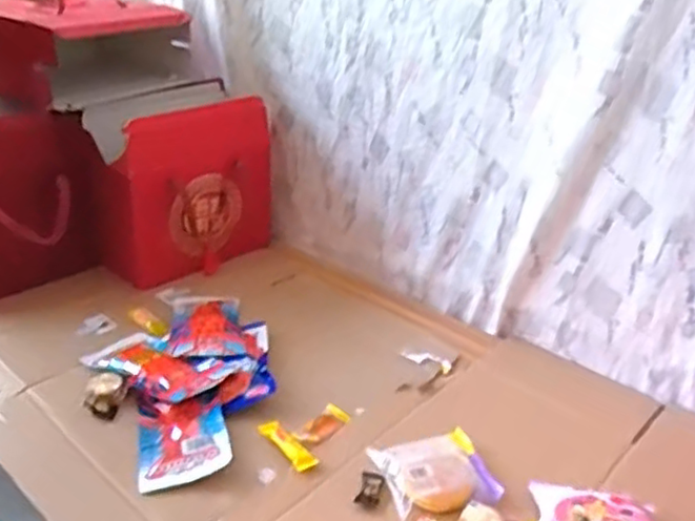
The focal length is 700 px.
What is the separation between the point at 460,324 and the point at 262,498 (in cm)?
44.3

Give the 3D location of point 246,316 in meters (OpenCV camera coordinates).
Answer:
(-0.147, 0.082, 1.010)

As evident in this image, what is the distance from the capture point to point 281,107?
1153 mm

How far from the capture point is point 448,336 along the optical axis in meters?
1.00

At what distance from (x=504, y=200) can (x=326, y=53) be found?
1.173ft

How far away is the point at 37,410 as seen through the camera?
2.625 ft

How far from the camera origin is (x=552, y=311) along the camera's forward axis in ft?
3.07

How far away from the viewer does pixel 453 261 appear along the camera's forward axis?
3.352 feet

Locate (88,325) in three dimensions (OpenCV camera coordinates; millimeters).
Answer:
(-354, 89, 953)

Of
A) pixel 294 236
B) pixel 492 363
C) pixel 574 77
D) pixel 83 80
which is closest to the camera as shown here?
pixel 574 77

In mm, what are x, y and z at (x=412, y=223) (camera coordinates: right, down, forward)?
(99, -57, 1055)

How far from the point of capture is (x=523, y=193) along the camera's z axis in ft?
3.02

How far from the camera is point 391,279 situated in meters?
1.10

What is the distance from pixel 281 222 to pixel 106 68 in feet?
1.21

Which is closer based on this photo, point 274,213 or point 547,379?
point 547,379

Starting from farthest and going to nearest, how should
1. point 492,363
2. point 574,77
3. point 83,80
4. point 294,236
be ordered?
point 294,236
point 83,80
point 492,363
point 574,77

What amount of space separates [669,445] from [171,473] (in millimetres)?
566

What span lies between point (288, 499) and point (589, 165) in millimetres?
522

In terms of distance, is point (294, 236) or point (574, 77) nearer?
point (574, 77)

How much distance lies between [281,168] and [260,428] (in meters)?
0.54

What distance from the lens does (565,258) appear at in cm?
90.4

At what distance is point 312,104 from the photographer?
1110 millimetres

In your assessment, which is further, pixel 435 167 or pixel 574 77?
pixel 435 167
